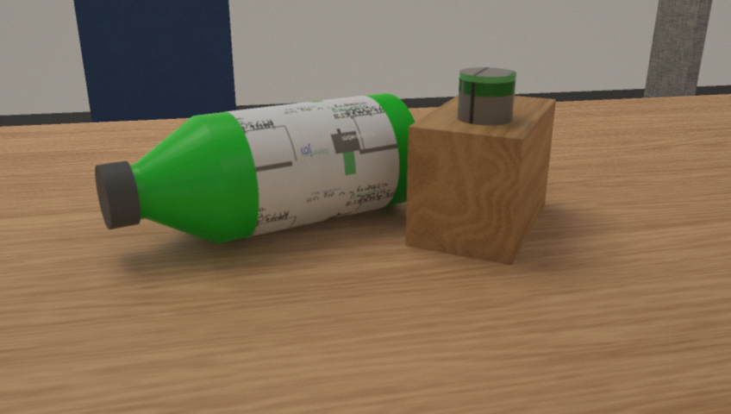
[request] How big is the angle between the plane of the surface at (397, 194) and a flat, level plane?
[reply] about 56°
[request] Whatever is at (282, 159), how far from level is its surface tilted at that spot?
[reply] about 64°
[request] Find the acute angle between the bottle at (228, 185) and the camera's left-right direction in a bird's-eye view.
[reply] about 31°
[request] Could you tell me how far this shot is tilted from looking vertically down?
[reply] about 69°
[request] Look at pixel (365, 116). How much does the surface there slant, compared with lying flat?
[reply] about 34°
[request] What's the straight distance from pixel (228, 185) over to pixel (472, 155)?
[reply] about 11 cm
